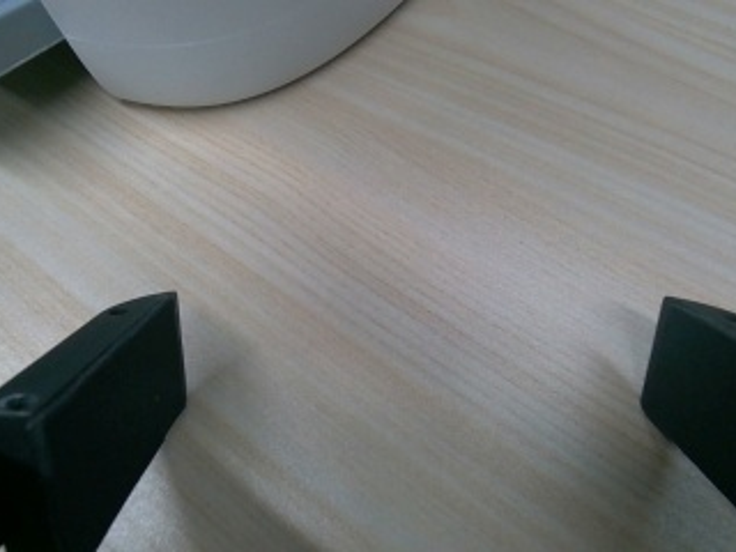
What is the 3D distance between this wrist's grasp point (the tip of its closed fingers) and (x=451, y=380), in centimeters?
2.1

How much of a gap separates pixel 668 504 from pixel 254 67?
0.129 metres

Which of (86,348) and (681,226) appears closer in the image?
(86,348)

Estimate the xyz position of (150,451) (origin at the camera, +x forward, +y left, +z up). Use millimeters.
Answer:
(71, 31, -25)

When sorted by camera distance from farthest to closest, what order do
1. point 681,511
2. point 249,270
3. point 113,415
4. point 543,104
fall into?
point 543,104
point 249,270
point 681,511
point 113,415

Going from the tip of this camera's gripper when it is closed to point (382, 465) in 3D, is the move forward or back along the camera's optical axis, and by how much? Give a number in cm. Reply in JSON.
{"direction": "back", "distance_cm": 1.9}

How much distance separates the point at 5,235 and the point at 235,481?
0.080 m

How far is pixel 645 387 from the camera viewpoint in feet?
0.318

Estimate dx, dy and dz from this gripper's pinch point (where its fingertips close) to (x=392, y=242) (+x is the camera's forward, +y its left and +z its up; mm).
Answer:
(3, 2, 14)

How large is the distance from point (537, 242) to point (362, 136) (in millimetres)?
52

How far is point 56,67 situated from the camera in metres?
0.142

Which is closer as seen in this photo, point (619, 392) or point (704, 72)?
point (619, 392)

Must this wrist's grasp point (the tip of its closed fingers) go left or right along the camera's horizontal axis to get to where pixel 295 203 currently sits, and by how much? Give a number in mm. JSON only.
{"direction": "left", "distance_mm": 25}

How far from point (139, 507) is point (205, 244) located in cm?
5.5

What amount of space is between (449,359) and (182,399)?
5.4 cm

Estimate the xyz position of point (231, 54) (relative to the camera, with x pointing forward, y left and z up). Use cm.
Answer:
(11.7, 3.2, 5.2)

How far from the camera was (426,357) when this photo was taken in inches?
4.07

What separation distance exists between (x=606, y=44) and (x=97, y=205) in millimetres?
148

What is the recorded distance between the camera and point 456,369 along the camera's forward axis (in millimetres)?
102

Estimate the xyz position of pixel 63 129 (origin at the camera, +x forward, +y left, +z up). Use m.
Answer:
(0.131, 0.081, 0.039)

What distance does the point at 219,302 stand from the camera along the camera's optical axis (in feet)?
0.356

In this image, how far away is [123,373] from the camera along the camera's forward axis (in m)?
0.064

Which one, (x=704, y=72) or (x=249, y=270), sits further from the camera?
(x=704, y=72)

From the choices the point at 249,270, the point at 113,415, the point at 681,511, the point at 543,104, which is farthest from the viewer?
the point at 543,104

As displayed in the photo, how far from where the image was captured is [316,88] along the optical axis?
5.44 inches

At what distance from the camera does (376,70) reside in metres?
0.142

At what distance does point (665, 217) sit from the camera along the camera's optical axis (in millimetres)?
120
